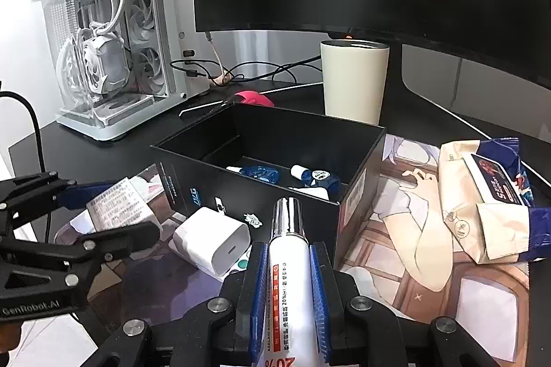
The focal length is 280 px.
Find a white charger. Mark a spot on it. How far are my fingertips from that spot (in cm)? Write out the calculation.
Where the fingertips would meet: pixel (290, 259), depth ≈ 12.9 cm
White charger: pixel (213, 241), depth ≈ 18.5 cm
Forward = object depth − fingertip depth = 18.5 − 12.9 = 5.6 cm
Right of the fingertips ≈ -5.2 cm
Down from the fingertips ≈ 0.4 cm
Distance = √(forward² + right² + down²) = √(5.6² + (-5.2)² + 0.4²) = 7.7 cm
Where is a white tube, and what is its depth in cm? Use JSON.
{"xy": [291, 275], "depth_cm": 10.3}
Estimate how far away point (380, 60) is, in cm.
27.9
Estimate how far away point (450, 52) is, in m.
0.280
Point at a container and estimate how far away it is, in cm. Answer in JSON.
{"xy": [359, 184], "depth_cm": 18.2}
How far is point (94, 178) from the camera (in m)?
0.331
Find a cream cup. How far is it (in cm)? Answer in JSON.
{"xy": [354, 80], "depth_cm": 29.5}
